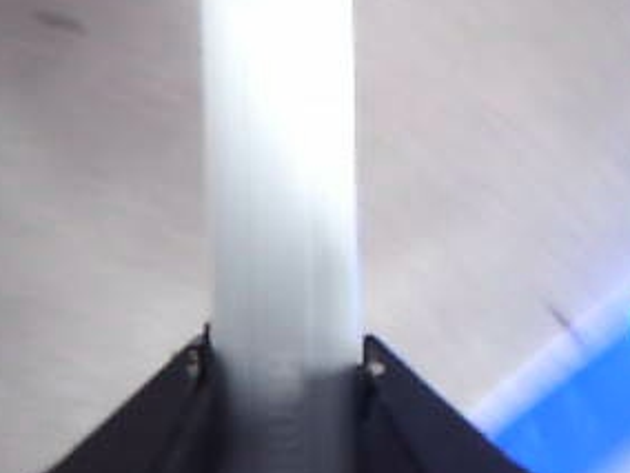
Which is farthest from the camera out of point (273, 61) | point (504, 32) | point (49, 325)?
point (504, 32)

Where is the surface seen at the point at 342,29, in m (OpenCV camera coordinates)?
(0.003, -0.024, 0.114)

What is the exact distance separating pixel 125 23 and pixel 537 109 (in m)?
0.12

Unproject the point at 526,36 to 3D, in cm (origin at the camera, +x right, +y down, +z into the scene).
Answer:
(5.9, -5.6, 27.9)

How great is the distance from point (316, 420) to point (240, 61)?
0.138 feet

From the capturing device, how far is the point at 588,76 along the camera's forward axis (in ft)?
0.92

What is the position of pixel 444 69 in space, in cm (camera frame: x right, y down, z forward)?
(3.6, -4.6, 27.5)

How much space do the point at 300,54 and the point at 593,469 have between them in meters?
0.20

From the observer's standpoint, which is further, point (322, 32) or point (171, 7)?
point (171, 7)

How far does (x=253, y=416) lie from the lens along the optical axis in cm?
11.7

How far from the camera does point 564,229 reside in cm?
27.9

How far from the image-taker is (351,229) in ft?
0.39

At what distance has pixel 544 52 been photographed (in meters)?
0.28

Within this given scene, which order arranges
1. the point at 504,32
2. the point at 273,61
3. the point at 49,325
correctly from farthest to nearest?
the point at 504,32, the point at 49,325, the point at 273,61

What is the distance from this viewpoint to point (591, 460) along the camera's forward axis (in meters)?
0.28

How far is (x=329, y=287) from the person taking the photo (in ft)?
0.38

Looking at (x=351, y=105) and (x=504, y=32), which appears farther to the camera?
(x=504, y=32)

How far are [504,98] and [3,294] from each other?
0.14m

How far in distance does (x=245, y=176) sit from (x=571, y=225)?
0.601 feet

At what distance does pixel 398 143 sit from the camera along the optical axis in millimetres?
272

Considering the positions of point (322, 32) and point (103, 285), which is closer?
point (322, 32)

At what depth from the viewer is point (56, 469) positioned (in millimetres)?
96

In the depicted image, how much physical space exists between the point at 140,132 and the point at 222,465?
0.15 metres
